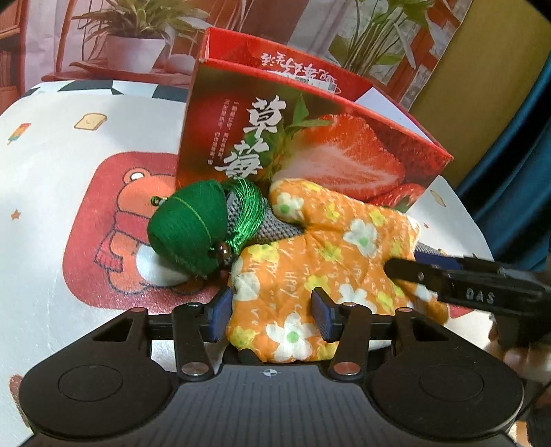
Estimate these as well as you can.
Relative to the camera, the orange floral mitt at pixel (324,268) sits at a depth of 17.6 centimeters.
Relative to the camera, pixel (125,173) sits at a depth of 22.6 centimeters.
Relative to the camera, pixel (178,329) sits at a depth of 8.1 centimeters.
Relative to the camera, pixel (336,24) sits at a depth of 41.8 centimeters.
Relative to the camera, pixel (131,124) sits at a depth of 27.6 centimeters.
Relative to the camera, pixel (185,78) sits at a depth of 48.5 centimeters.
